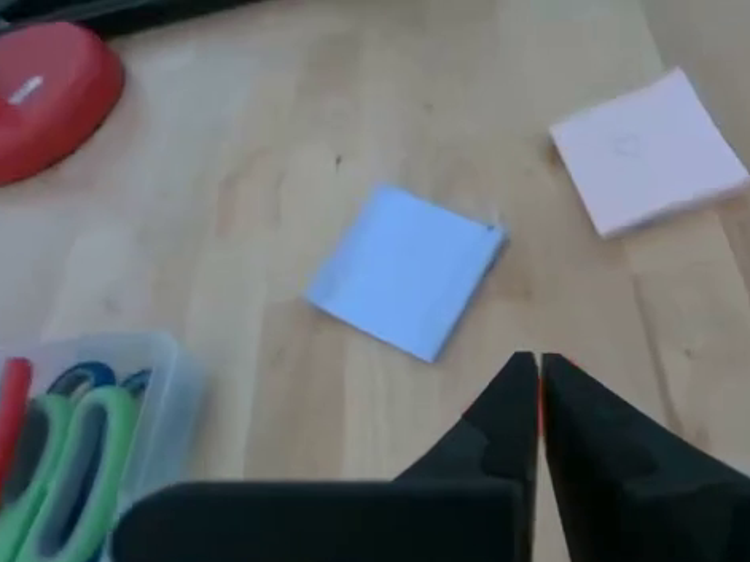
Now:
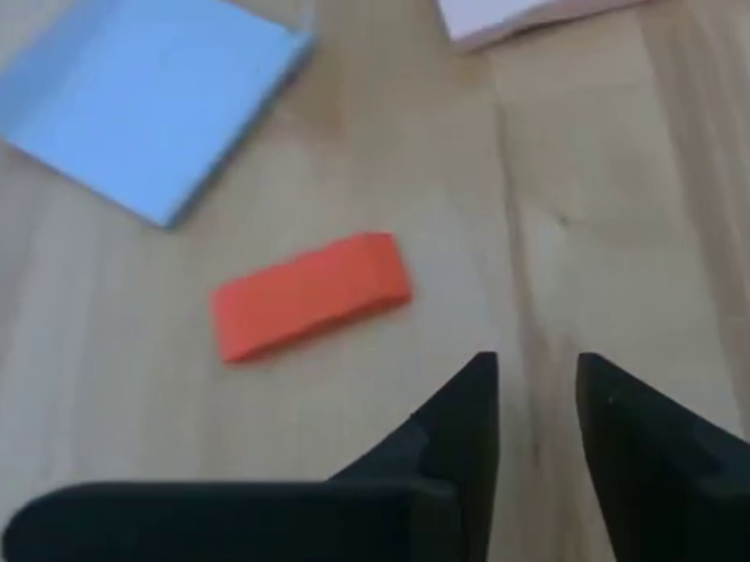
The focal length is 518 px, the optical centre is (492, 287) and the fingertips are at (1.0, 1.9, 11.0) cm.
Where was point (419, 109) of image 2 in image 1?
[582, 280]
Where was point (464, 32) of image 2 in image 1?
[608, 229]
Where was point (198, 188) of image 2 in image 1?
[448, 336]
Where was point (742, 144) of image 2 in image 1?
out of view
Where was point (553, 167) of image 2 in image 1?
[675, 318]
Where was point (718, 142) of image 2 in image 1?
out of view
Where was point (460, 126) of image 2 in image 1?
[611, 291]
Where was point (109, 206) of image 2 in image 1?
[392, 349]
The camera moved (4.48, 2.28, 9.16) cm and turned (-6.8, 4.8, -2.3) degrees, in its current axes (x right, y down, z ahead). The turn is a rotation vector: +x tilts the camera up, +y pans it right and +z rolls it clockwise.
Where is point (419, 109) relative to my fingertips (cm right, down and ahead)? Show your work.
In image 1: (582, 280)
Lens distortion: small
Without the rotation = (582, 280) rotated by (6.8, -4.8, 2.3) degrees = (540, 221)
Parallax in x = 540 − 419 = 121 px
Pixels from centre = 540 − 492 = 48 px
Depth = (focal length × move right − pixels from centre × move ahead) ÷ parallax = (518 × 4.48 − 48 × 9.16) ÷ 121 = (2320.64 − 439.68) ÷ 121 = 1880.96 ÷ 121 = 15.5 cm
Right of the camera = (x − centre x) × depth ÷ focal length = (419 − 492) × 15.5 ÷ 518 = -2.2 cm
Down from the camera = (y − centre y) × depth ÷ focal length = (109 − 287) × 15.5 ÷ 518 = -5.3 cm
From the fingertips = (right, down, depth) − fingertips = (-2.2, -5.3, 15.5) − (1.0, 1.9, 11.0) = (-3.2, -7.2, 4.5) cm
Between the fingers? no
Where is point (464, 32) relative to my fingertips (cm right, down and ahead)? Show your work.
In image 1: (608, 229)
Lens distortion: small
Without the rotation = (608, 229) rotated by (6.8, -4.8, 2.3) degrees = (568, 171)
Parallax in y = 171 − 32 = 139 px
Pixels from centre = 171 − 287 = -116 px
Depth = (focal length × move down − pixels from centre × move ahead) ÷ parallax = (518 × 2.28 − (-116) × 9.16) ÷ 139 = (1181.04 − (-1062.56)) ÷ 139 = 2243.6 ÷ 139 = 16.1 cm
Right of the camera = (x − centre x) × depth ÷ focal length = (464 − 492) × 16.1 ÷ 518 = -0.9 cm
Down from the camera = (y − centre y) × depth ÷ focal length = (32 − 287) × 16.1 ÷ 518 = -7.9 cm
From the fingertips = (right, down, depth) − fingertips = (-0.9, -7.9, 16.1) − (1.0, 1.9, 11.0) = (-1.9, -9.8, 5.1) cm
Between the fingers? no
